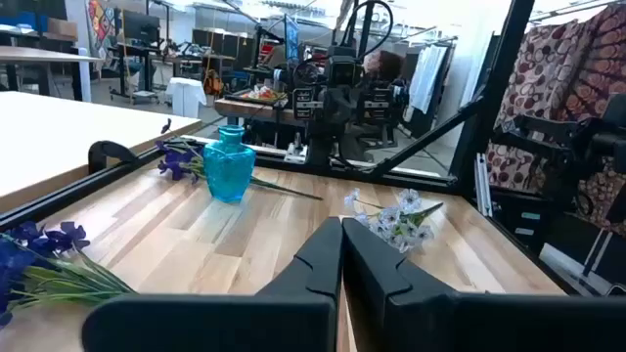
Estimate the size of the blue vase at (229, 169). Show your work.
Physical size ≈ 13.1 cm
Endpoints: (229, 125), (229, 201)
Size in the image = 201 - 125 = 76 px
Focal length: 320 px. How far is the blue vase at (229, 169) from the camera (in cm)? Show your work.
Depth = focal length × physical size / size in the image = 320 × 13.1 / 76 = 55.2 cm
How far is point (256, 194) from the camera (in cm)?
60.7
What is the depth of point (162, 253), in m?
0.392
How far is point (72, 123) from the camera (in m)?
0.861
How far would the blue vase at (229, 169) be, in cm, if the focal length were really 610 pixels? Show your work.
Depth = focal length × physical size / size in the image = 610 × 13.1 / 76 = 105.1 cm
